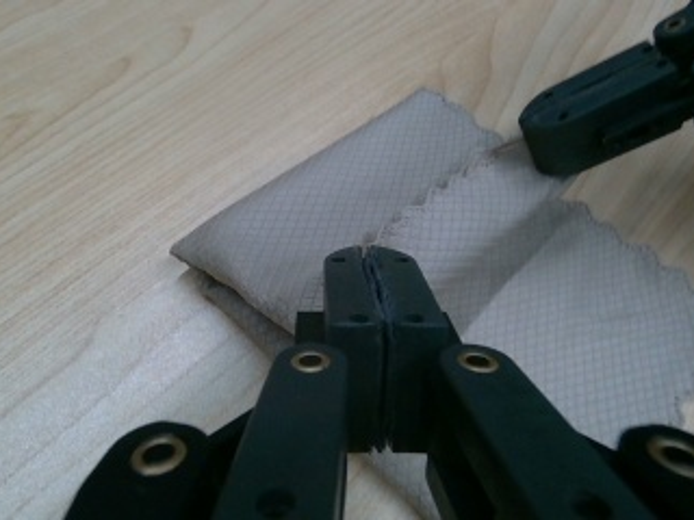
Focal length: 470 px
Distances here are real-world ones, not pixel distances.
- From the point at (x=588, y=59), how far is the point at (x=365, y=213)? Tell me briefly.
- They're about 17.1 cm apart.
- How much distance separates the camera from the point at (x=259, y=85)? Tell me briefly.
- 19.9 cm from the camera.
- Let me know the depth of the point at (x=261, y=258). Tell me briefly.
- Roughly 12.6 cm from the viewpoint.
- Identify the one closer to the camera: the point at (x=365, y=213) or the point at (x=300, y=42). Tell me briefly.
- The point at (x=365, y=213), by the look of it.
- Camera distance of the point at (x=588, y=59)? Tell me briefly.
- Roughly 24.3 cm from the viewpoint.
